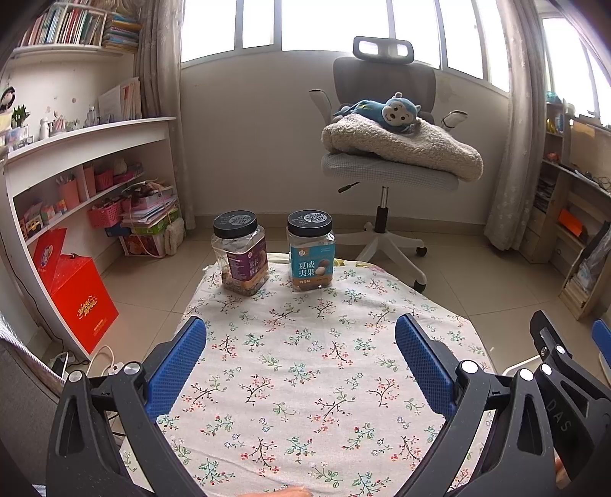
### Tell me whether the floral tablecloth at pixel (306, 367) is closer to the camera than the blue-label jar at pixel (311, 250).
Yes.

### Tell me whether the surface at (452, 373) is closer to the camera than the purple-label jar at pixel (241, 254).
Yes.

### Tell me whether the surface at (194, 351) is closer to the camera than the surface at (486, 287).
Yes.

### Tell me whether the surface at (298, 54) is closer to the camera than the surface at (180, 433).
No.

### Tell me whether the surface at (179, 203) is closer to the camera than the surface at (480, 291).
No.

